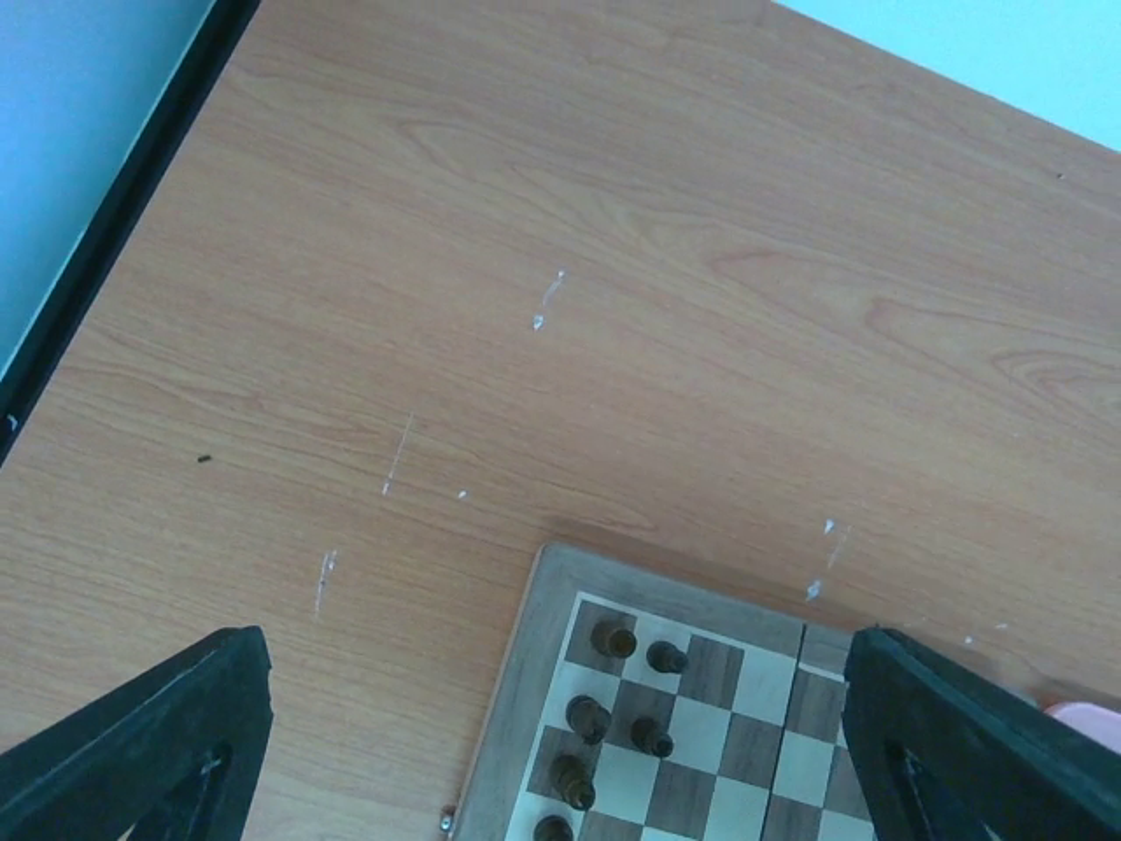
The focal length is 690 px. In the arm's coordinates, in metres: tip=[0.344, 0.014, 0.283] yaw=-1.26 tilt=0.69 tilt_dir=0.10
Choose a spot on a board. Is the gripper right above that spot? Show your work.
Board: pixel (757, 770)
Where the gripper would land: (467, 610)
Offset right in the picture: about 0.144 m
Offset up in the picture: about -0.076 m
Picture right, in the arm's axes = (cos(yaw), sin(yaw)) = (cos(-1.26), sin(-1.26)) = (0.306, -0.952)
Picture up, in the arm's axes = (-sin(yaw), cos(yaw)) = (0.952, 0.306)
Move = offset right * picture right + offset up * picture up = 0.144 * (0.306, -0.952) + (-0.076) * (0.952, 0.306) = (-0.028, -0.160) m
Goal = tip + move = (0.344, 0.014) + (-0.028, -0.160) = (0.316, -0.146) m
Distance to move = sqrt((-0.028)^2 + (-0.160)^2) = 0.162 m
Lined up (within 0.02 m)? 0.162 >= 0.02, so no
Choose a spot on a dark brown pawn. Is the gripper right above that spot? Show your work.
Dark brown pawn: pixel (652, 740)
Where the gripper would land: (467, 610)
Offset right in the picture: about 0.082 m
Offset up in the picture: about -0.055 m
Picture right, in the arm's axes = (cos(yaw), sin(yaw)) = (cos(-1.26), sin(-1.26)) = (0.306, -0.952)
Picture up, in the arm's axes = (-sin(yaw), cos(yaw)) = (0.952, 0.306)
Move = offset right * picture right + offset up * picture up = 0.082 * (0.306, -0.952) + (-0.055) * (0.952, 0.306) = (-0.027, -0.095) m
Goal = tip + move = (0.344, 0.014) + (-0.027, -0.095) = (0.317, -0.081) m
Distance to move = sqrt((-0.027)^2 + (-0.095)^2) = 0.099 m
Lined up (within 0.02 m)? 0.099 >= 0.02, so no
